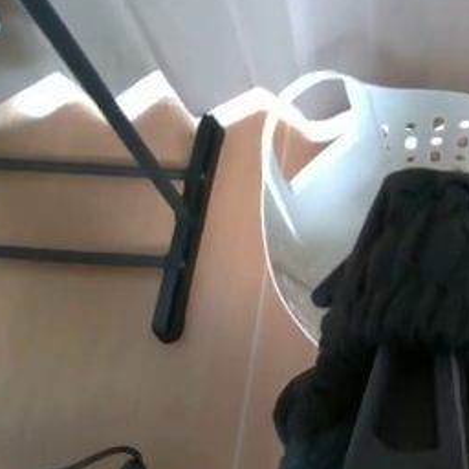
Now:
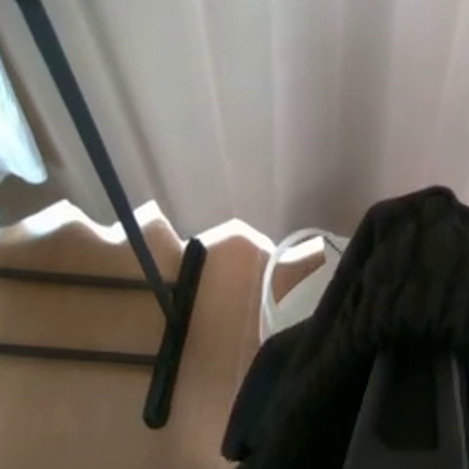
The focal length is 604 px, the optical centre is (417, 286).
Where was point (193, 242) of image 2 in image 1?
[206, 120]
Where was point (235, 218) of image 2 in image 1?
[256, 87]
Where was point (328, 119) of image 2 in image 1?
out of view
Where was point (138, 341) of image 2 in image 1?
[148, 239]
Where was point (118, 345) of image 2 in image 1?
[124, 245]
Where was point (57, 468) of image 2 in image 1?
[60, 387]
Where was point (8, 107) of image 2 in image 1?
out of view
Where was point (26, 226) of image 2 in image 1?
[19, 108]
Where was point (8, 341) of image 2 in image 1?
[2, 242]
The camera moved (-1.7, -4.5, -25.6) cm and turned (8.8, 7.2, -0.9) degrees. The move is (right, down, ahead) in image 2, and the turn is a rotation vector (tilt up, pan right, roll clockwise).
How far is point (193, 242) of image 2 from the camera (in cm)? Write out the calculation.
Match in image 1: (206, 120)
Lens distortion: small
Corrected for the turn = (206, 120) rotated by (-8.8, -7.2, 0.9) degrees = (127, 207)
Parallax in x = 127 − 193 = -66 px
Pixels from centre = 127 − 417 = -290 px
Depth = (focal length × move right − pixels from centre × move ahead) / parallax = (604 × (-1.7) − (-290) × (-25.6)) / (-66) = (-1026.8 − 7424) / (-66) = -8450.8 / (-66) = 128.0 cm
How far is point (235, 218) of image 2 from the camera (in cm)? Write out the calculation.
Match in image 1: (256, 87)
Lens distortion: small
Corrected for the turn = (256, 87) rotated by (-8.8, -7.2, 0.9) degrees = (182, 177)
Parallax in x = 182 − 235 = -53 px
Pixels from centre = 182 − 417 = -235 px
Depth = (focal length × move right − pixels from centre × move ahead) / parallax = (604 × (-1.7) − (-235) × (-25.6)) / (-53) = (-1026.8 − 6016) / (-53) = -7042.8 / (-53) = 132.9 cm
